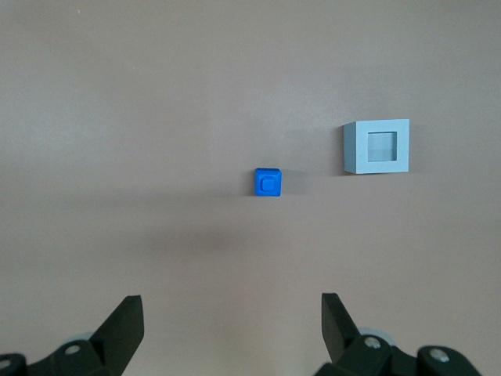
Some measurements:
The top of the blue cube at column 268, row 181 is 0.079 m above the table.
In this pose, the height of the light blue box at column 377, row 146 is 0.081 m.
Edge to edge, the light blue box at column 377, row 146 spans 0.110 m.
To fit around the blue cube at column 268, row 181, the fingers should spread 0.046 m.
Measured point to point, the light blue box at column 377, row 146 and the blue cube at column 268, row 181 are 0.201 m apart.
